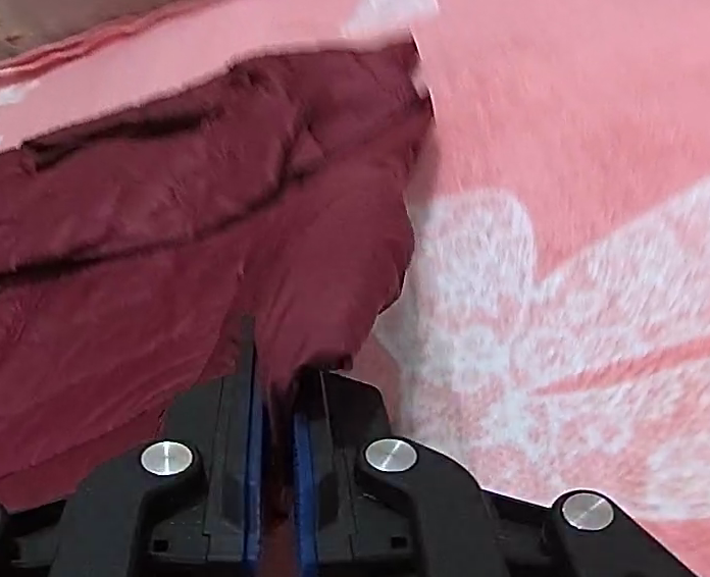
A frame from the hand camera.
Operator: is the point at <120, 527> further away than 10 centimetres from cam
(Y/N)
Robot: N
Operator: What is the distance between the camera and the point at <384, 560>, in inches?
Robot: about 2.9 inches
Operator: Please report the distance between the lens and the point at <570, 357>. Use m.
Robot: about 0.239 metres
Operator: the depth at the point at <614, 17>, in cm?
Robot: about 45.3 centimetres
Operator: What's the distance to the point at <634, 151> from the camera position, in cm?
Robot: about 31.5 centimetres
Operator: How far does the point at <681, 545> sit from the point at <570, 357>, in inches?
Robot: about 3.6 inches
